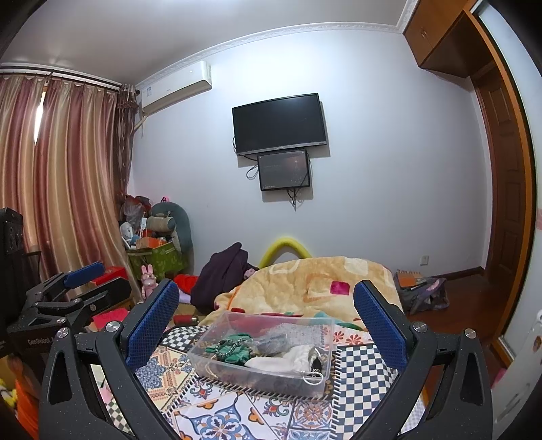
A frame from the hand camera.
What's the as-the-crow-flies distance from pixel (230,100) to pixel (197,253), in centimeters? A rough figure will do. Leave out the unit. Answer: 149
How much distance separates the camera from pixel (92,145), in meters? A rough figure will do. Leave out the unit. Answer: 1.36
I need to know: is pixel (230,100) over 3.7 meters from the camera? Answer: Nope
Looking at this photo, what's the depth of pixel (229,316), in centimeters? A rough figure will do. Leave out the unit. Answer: 46
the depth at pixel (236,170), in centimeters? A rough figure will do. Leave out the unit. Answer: 175
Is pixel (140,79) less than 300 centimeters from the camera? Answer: Yep
